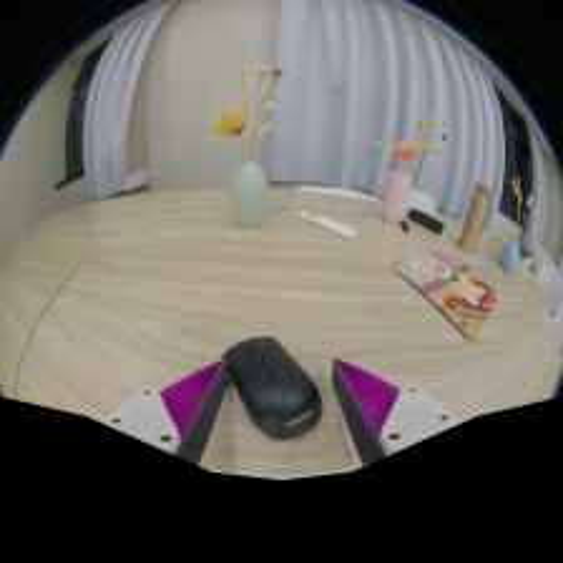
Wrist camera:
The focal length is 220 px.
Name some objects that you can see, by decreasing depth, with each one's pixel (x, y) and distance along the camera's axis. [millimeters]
white chair: [423, 202], 1005 mm
pink vase: [395, 202], 484 mm
white remote control: [320, 219], 471 mm
pink flower: [408, 152], 380 mm
light green vase: [250, 189], 374 mm
colorful illustrated booklet: [441, 277], 339 mm
yellow flower: [232, 121], 298 mm
black computer mouse: [275, 390], 138 mm

